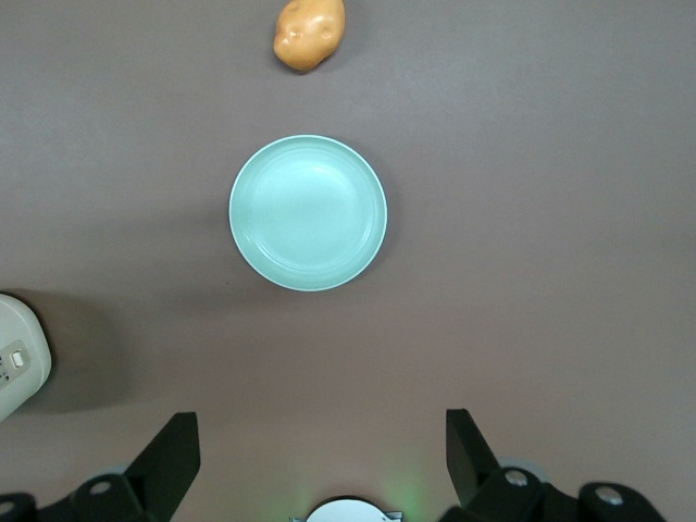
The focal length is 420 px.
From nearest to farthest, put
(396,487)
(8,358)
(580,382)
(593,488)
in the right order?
1. (593,488)
2. (8,358)
3. (580,382)
4. (396,487)

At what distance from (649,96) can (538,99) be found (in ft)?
0.459

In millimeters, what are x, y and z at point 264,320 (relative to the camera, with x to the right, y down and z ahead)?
(-124, 83, 593)

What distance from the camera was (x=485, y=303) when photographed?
591 mm

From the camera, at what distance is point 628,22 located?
1.624ft

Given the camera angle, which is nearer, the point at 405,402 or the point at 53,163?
the point at 53,163

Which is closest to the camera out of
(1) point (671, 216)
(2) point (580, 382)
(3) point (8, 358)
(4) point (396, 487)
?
(3) point (8, 358)

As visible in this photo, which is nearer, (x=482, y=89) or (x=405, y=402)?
(x=482, y=89)

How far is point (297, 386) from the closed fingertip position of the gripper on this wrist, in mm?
492

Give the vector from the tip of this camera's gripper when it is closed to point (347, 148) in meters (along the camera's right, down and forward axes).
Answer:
(0.003, -0.191, 0.354)

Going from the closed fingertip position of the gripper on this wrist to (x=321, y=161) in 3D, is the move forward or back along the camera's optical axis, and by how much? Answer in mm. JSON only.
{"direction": "forward", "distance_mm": 368}

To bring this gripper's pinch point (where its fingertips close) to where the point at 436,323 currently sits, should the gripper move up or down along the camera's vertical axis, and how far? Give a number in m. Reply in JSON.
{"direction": "down", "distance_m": 0.035}

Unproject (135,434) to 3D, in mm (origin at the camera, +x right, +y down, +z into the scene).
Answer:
(-336, 267, 643)

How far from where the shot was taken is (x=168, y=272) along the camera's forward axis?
571 mm

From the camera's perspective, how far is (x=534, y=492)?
89mm

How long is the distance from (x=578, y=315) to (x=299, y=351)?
40.4 centimetres

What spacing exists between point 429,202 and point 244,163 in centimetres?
24.4

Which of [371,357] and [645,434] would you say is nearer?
[371,357]

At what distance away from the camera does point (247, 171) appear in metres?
0.517

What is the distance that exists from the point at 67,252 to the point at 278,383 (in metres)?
0.341

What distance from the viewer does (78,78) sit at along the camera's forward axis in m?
0.503

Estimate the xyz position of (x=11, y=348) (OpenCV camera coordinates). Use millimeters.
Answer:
(-426, 109, 518)

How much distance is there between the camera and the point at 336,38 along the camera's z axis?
465mm

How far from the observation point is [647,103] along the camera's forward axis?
1.708ft

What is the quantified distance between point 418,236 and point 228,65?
0.317 m

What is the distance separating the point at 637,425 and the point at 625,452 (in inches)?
2.05

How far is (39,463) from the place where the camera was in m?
0.654
